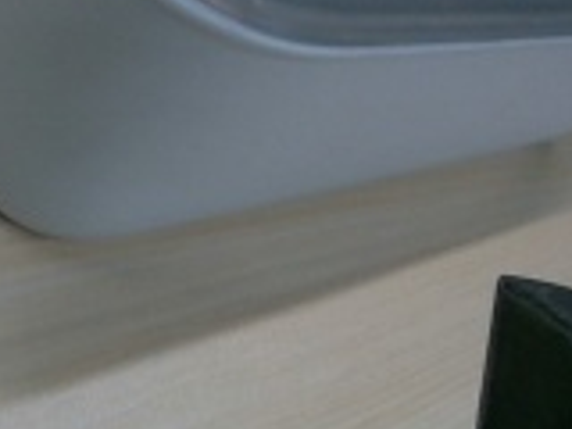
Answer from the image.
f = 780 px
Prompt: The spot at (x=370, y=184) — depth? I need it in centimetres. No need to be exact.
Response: Maybe 27 centimetres.

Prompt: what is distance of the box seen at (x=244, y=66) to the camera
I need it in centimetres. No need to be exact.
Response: The box seen at (x=244, y=66) sits about 13 centimetres away.

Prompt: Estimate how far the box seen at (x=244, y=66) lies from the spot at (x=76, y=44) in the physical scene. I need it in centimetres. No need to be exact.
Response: Roughly 3 centimetres in a straight line.

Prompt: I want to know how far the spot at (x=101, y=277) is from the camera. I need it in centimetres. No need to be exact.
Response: I'd say 18 centimetres.

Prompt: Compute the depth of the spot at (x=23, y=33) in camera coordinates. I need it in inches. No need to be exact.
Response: 5 inches from the camera.

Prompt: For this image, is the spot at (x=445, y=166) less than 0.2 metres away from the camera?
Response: Nope

